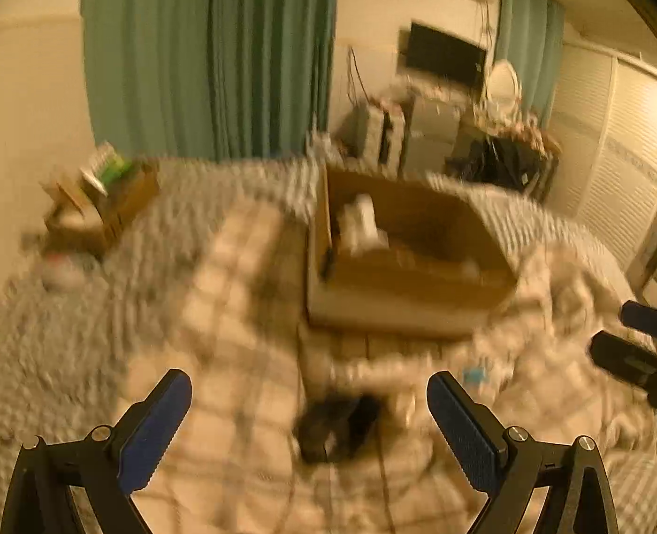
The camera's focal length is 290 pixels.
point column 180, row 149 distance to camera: 139 centimeters
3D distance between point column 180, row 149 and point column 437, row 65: 204 centimeters
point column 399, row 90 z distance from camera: 192 centimeters
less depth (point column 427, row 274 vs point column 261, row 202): point column 427, row 274
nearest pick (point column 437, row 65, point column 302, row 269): point column 302, row 269
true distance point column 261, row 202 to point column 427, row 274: 23 centimeters
